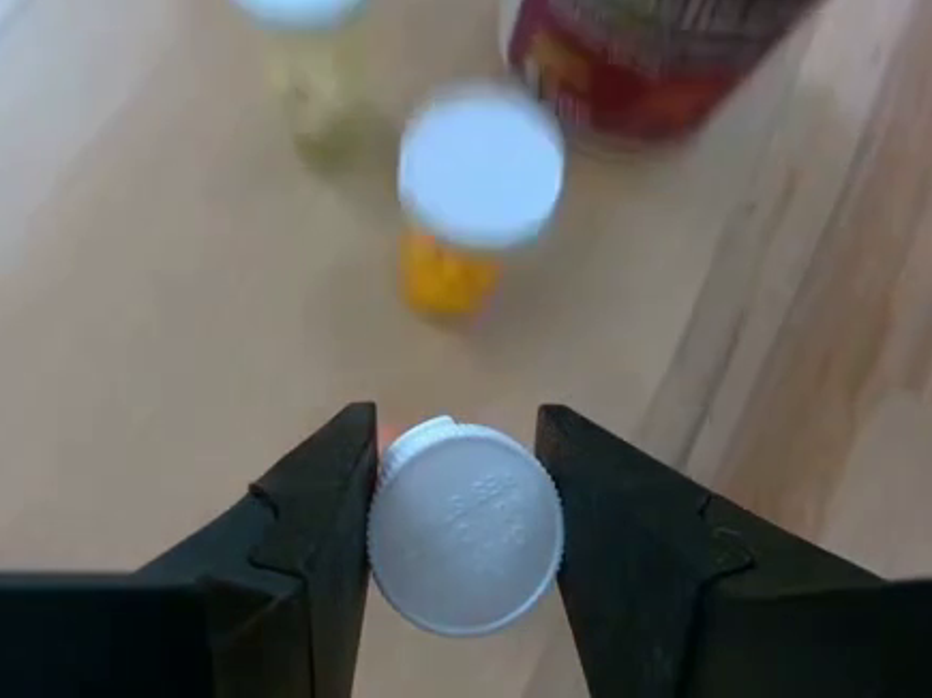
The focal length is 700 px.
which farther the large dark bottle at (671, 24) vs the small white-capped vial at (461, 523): large dark bottle
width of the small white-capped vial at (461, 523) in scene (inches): 0.9
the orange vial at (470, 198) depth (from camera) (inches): 3.9
